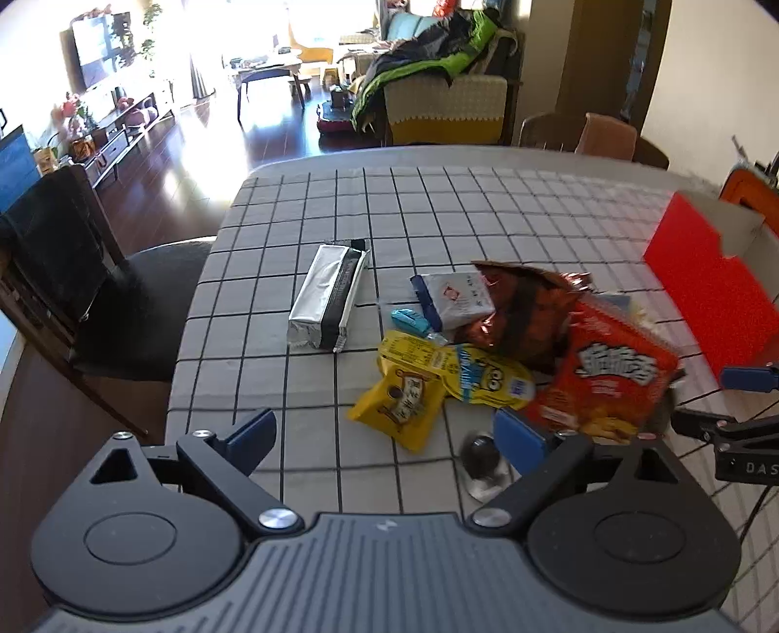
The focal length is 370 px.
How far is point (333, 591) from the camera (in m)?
0.042
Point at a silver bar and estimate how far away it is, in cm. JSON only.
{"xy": [326, 297], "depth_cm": 29.7}
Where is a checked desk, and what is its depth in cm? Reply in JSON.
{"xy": [291, 389], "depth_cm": 26.5}
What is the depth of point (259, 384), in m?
0.267
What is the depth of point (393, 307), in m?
0.319
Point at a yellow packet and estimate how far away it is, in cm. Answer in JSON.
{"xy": [401, 406], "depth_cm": 23.4}
